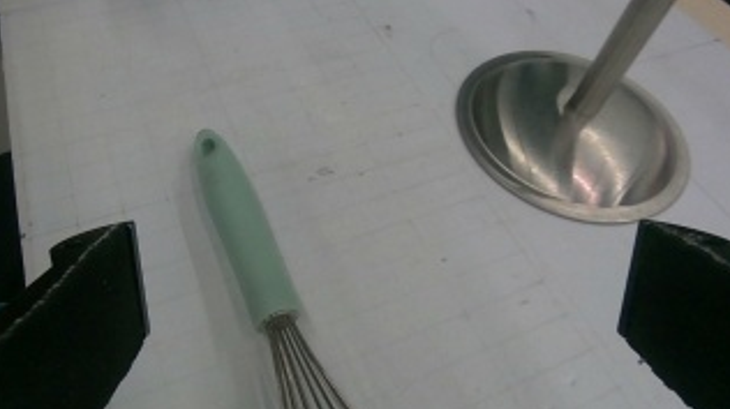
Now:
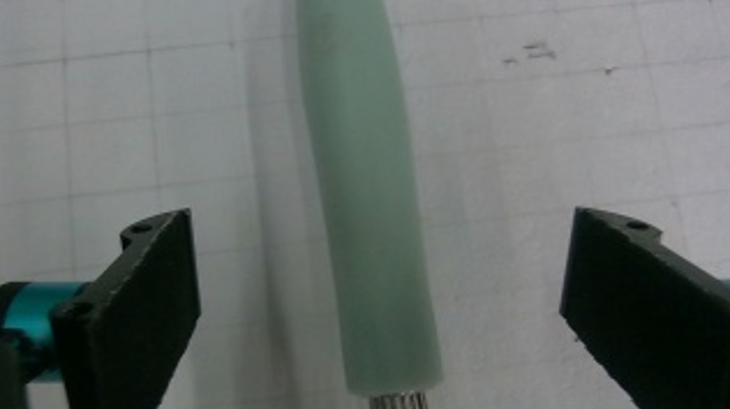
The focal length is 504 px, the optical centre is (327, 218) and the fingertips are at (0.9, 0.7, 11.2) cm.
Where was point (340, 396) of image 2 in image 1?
[256, 351]
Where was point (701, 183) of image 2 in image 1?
[420, 211]
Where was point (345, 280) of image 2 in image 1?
[242, 275]
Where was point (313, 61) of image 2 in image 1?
[209, 190]
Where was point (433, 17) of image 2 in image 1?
[269, 168]
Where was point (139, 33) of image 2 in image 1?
[117, 204]
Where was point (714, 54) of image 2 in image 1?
[410, 156]
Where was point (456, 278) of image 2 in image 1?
[309, 280]
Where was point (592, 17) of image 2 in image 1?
[347, 152]
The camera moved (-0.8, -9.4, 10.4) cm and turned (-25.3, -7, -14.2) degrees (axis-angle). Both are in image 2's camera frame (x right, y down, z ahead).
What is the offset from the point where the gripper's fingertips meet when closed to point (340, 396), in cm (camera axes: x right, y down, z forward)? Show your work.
Same point in image 1: (256, 351)
Lens distortion: small
Corrected for the turn = (256, 351) rotated by (25.3, 7, 14.2) degrees = (317, 113)
Disparity in y = 113 - 396 = -283 px
Pixels from centre = 113 - 218 = -105 px
Depth = (focal length × move down - pixels from centre × move ahead) / disparity = (504 × (-9.4) - (-105) × 10.4) / (-283) = (-4737.6 - (-1092)) / (-283) = -3645.6 / (-283) = 12.9 cm
Right of the camera = (x - centre x) × depth / focal length = (340 - 327) × 12.9 / 504 = 0.3 cm
Down from the camera = (y - centre y) × depth / focal length = (396 - 218) × 12.9 / 504 = 4.6 cm
From the fingertips = (right, down, depth) - fingertips = (0.3, 4.6, 12.9) - (0.9, 0.7, 11.2) = (-0.6, 3.9, 1.7) cm
If I closed now, would that point be between the fingertips? no
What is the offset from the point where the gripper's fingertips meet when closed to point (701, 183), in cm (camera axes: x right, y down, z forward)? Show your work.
Same point in image 1: (420, 211)
Lens distortion: small
Corrected for the turn = (420, 211) rotated by (25.3, 7, 14.2) degrees = (528, 6)
Disparity in y = 6 - 183 = -177 px
Pixels from centre = 6 - 218 = -212 px
Depth = (focal length × move down - pixels from centre × move ahead) / disparity = (504 × (-9.4) - (-212) × 10.4) / (-177) = (-4737.6 - (-2204.8)) / (-177) = -2532.8 / (-177) = 14.3 cm
Right of the camera = (x - centre x) × depth / focal length = (701 - 327) × 14.3 / 504 = 10.6 cm
Down from the camera = (y - centre y) × depth / focal length = (183 - 218) × 14.3 / 504 = -1.0 cm
From the fingertips = (right, down, depth) - fingertips = (10.6, -1.0, 14.3) - (0.9, 0.7, 11.2) = (9.7, -1.7, 3.1) cm
If I closed now, would that point be between the fingertips? no
